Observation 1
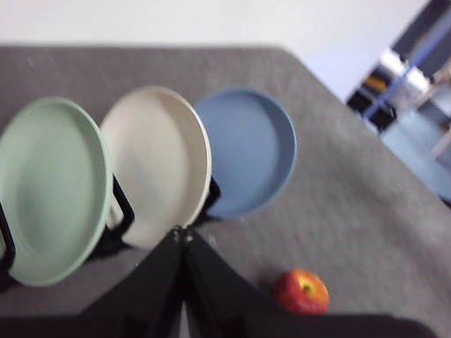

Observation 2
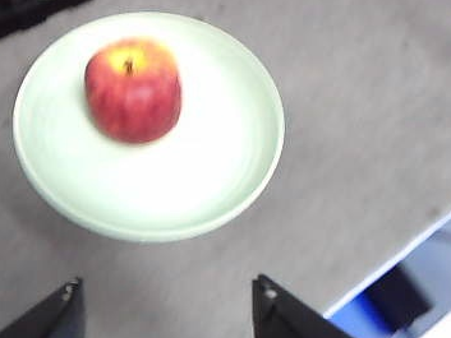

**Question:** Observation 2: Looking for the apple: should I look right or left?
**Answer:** left

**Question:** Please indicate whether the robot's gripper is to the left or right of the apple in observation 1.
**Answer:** left

